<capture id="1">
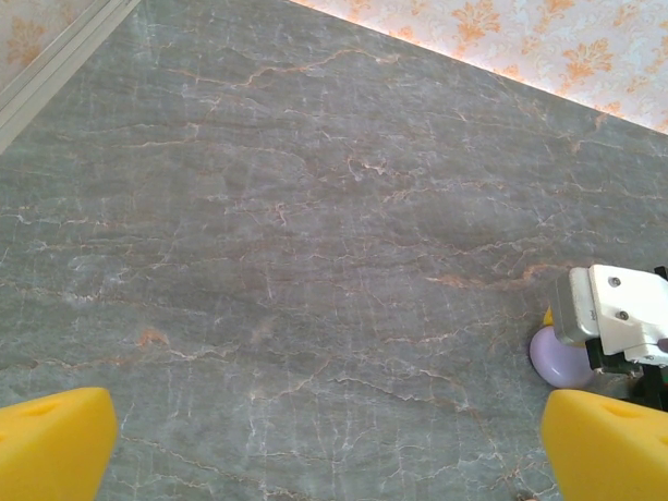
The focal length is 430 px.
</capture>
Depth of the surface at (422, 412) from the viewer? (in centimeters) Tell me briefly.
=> The surface at (422, 412) is at a depth of 30.4cm.
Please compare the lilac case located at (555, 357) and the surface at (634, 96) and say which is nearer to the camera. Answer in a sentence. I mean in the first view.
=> For the lilac case located at (555, 357) versus the surface at (634, 96), closer to the camera is the lilac case located at (555, 357).
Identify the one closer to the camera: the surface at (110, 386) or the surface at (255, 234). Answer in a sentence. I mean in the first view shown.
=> Looking at the surface at (110, 386) and the surface at (255, 234), what sits nearer the lens is the surface at (110, 386).
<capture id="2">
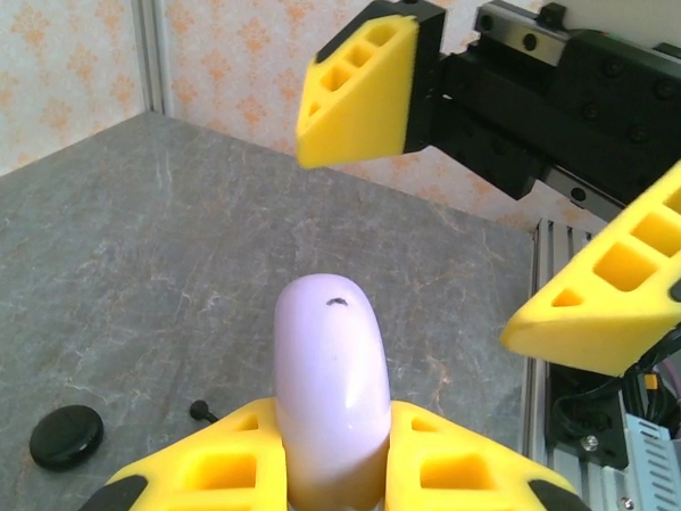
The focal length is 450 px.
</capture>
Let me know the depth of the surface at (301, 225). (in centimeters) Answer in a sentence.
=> The range from the camera to the surface at (301, 225) is 60.7cm.
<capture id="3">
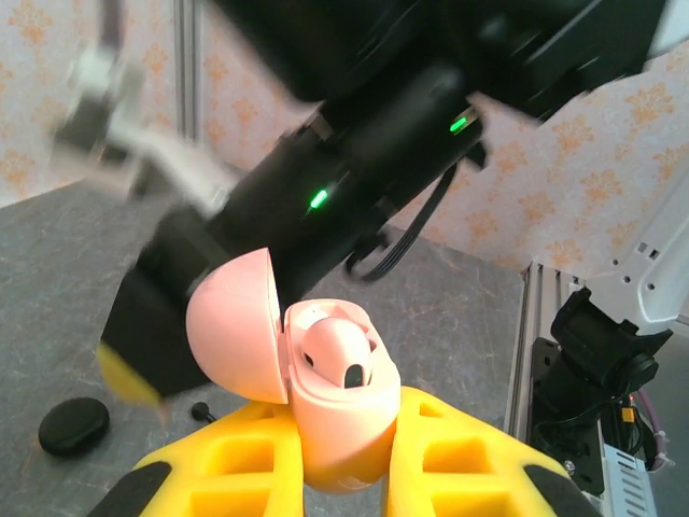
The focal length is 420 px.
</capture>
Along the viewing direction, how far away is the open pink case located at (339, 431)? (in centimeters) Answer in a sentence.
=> The open pink case located at (339, 431) has a depth from the camera of 7.0cm.
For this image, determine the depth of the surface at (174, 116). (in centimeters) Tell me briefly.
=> From the lens, the surface at (174, 116) is about 85.8cm away.
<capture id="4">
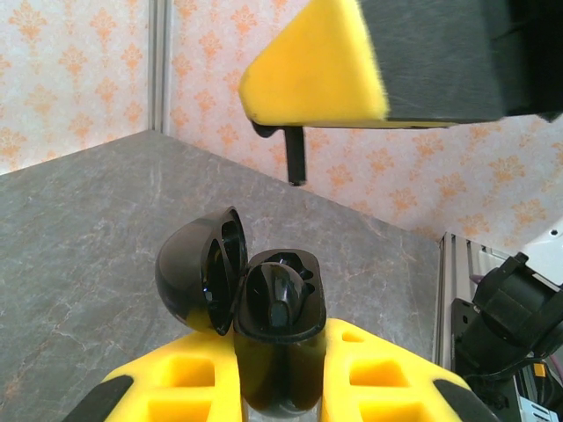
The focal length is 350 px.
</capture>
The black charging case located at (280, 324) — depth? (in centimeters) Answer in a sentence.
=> The black charging case located at (280, 324) lies at roughly 7.4cm from the camera.
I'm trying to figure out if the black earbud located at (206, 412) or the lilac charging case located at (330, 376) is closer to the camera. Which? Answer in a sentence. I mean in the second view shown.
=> Depth-wise, of the black earbud located at (206, 412) and the lilac charging case located at (330, 376), the nearer is the lilac charging case.
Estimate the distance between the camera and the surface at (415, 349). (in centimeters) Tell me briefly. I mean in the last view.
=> The surface at (415, 349) lies at roughly 43.2cm from the camera.
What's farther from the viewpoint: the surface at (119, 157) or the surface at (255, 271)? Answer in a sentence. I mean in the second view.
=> Comparing the surface at (255, 271) and the surface at (119, 157), the more distant object is the surface at (119, 157).
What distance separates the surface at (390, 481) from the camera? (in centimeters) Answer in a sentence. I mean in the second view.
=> The range from the camera to the surface at (390, 481) is 6.1cm.
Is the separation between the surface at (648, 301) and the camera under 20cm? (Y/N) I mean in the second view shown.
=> Y
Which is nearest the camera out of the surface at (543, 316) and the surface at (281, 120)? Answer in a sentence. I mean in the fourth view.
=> Of the surface at (543, 316) and the surface at (281, 120), the shallower in depth is the surface at (281, 120).
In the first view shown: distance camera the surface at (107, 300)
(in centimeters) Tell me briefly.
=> The surface at (107, 300) lies at roughly 29.4cm from the camera.
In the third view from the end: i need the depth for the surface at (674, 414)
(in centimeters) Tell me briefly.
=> The surface at (674, 414) lies at roughly 45.2cm from the camera.
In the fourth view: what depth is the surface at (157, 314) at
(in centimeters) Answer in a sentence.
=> The z-distance from the camera to the surface at (157, 314) is 39.7cm.
